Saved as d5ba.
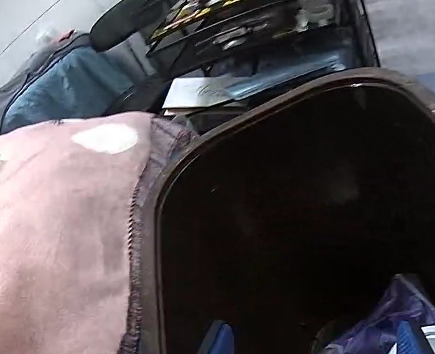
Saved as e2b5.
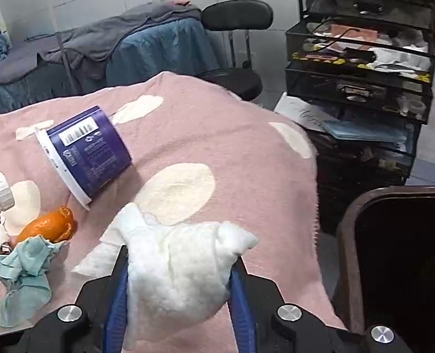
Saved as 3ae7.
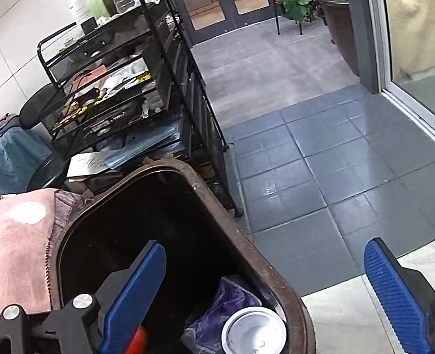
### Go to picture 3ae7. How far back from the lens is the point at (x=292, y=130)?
About 1430 millimetres.

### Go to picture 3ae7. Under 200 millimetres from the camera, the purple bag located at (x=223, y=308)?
No.

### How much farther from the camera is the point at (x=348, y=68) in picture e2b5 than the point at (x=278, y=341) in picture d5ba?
222 millimetres.

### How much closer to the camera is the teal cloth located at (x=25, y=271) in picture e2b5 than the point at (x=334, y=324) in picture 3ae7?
454 millimetres.

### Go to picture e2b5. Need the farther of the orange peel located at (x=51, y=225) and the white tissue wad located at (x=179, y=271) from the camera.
The orange peel.

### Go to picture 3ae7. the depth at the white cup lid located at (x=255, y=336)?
About 380 millimetres.

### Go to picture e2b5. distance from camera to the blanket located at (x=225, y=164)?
About 277 millimetres.

